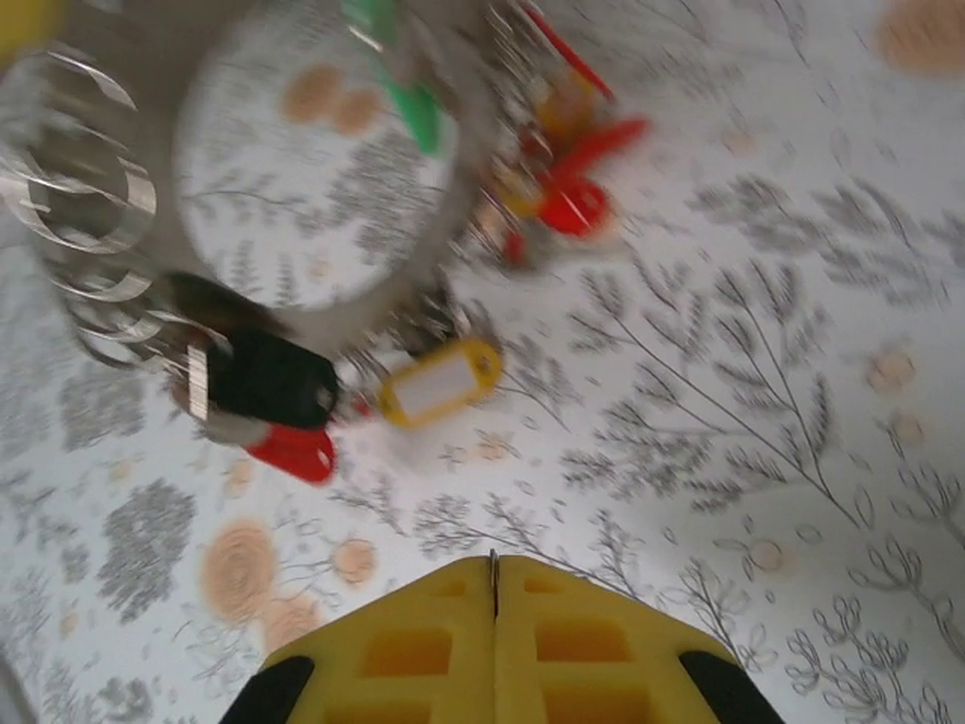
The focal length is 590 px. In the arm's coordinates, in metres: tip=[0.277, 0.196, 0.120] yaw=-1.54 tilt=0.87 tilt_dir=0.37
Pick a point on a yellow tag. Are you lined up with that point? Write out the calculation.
Yellow tag: at (457, 376)
Going straight down, the gripper lands at: (619, 585)
Gap right in the picture ≈ -0.049 m
Gap up in the picture ≈ 0.073 m
Picture right, in the arm's axes = (cos(yaw), sin(yaw)) = (cos(-1.54), sin(-1.54)) = (0.031, -1.000)
Picture up, in the arm's axes = (-sin(yaw), cos(yaw)) = (1.000, 0.031)
Move = gap right × picture right + gap up × picture up = -0.049 × (0.031, -1.000) + 0.073 × (1.000, 0.031) = (0.071, 0.051) m
Target = tip + move = (0.277, 0.196) + (0.071, 0.051) = (0.348, 0.247) m
Length of the move = √(0.071² + 0.051²) = 0.087 m
Lined up (within 0.02 m)? 0.087 ≥ 0.02, so no
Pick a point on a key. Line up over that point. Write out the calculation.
Key: at (266, 377)
Going straight down, the gripper lands at: (619, 585)
Gap right in the picture ≈ -0.066 m
Gap up in the picture ≈ 0.050 m
Picture right, in the arm's axes = (cos(yaw), sin(yaw)) = (cos(-1.54), sin(-1.54)) = (0.031, -1.000)
Picture up, in the arm's axes = (-sin(yaw), cos(yaw)) = (1.000, 0.031)
Move = gap right × picture right + gap up × picture up = -0.066 × (0.031, -1.000) + 0.050 × (1.000, 0.031) = (0.048, 0.068) m
Target = tip + move = (0.277, 0.196) + (0.048, 0.068) = (0.325, 0.264) m
Length of the move = √(0.048² + 0.068²) = 0.083 m
Lined up to begin with (within 0.02 m)? 0.083 ≥ 0.02, so no
